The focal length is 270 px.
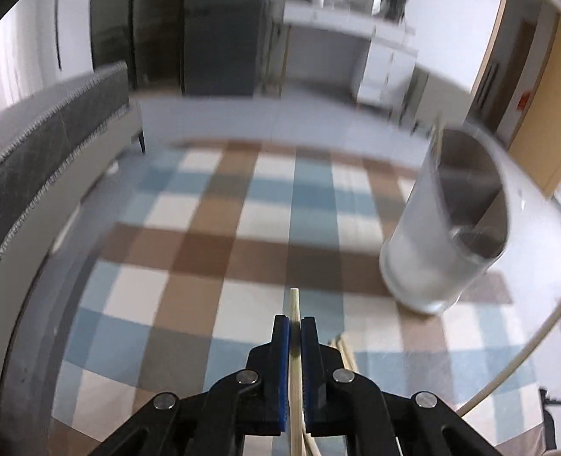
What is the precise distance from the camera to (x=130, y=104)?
2.928 feet

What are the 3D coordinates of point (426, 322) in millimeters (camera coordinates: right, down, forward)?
(166, 104, 255)

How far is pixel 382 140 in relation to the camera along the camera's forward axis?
1.436 metres

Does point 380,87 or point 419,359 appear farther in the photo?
point 380,87

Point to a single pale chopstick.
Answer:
(294, 303)

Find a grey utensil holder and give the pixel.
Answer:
(448, 221)

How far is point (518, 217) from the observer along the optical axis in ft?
3.732

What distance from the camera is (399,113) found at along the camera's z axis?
5.859ft

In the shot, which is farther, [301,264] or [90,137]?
[90,137]

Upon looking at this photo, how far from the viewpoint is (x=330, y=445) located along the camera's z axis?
0.537ft

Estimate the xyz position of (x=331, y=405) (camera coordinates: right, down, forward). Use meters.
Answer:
(0.013, 0.045, 0.056)

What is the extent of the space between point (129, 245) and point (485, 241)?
0.398m

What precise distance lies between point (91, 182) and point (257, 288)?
2.559 ft

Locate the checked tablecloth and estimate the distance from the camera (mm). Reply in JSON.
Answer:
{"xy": [216, 242], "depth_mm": 307}

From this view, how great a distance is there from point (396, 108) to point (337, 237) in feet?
5.818

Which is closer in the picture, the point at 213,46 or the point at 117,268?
the point at 117,268

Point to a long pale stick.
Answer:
(521, 354)

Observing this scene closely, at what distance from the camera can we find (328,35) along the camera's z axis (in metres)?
1.680

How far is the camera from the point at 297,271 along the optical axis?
29.0 centimetres

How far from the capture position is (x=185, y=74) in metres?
1.476

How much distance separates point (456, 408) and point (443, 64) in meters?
2.449
